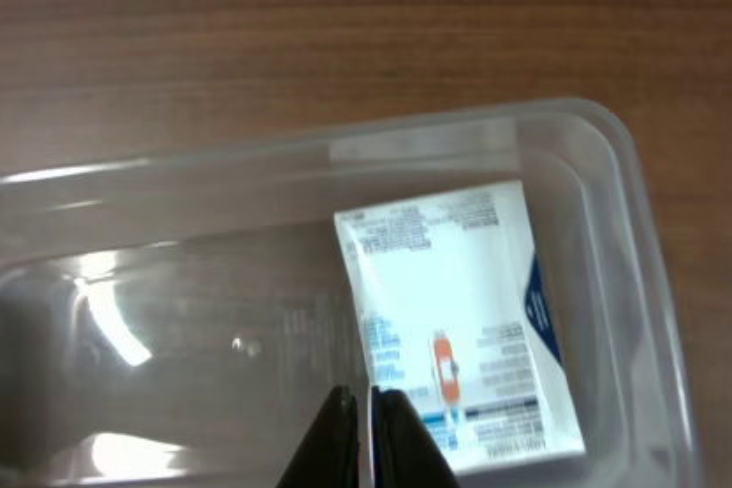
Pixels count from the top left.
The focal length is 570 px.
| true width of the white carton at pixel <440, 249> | 7.2 cm. |
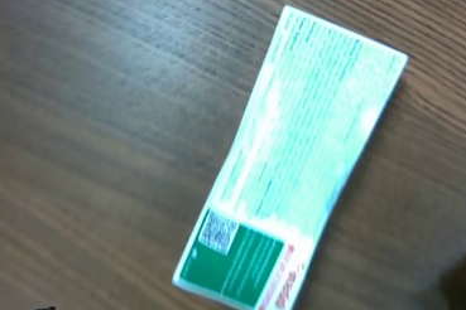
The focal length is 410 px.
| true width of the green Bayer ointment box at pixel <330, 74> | 4.6 cm. |
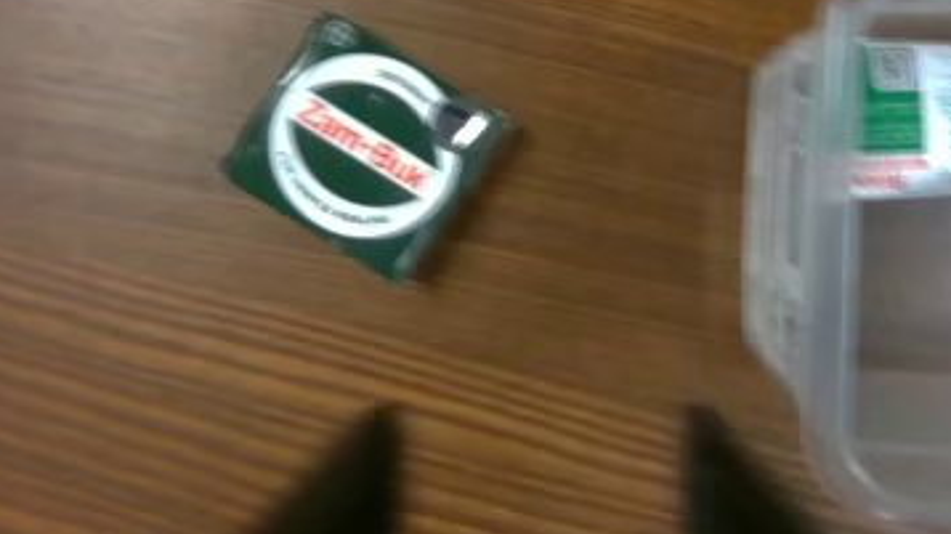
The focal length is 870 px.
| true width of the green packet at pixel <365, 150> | 6.6 cm. |
